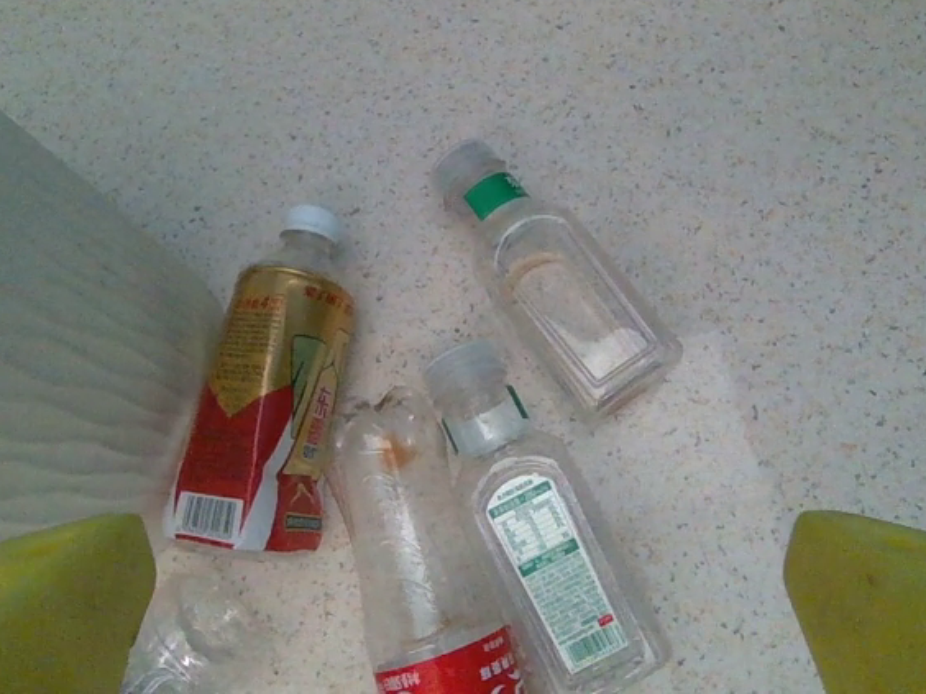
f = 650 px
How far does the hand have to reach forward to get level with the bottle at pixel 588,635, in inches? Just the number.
4
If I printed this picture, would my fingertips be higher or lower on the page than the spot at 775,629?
higher
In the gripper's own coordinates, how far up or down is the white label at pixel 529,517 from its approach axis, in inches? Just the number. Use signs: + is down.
5
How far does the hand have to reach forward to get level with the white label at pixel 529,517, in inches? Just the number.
5
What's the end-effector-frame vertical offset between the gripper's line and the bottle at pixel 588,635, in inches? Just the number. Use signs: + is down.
6
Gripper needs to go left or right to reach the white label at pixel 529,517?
right
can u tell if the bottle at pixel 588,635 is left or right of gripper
right
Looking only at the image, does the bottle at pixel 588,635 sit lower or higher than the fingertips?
lower
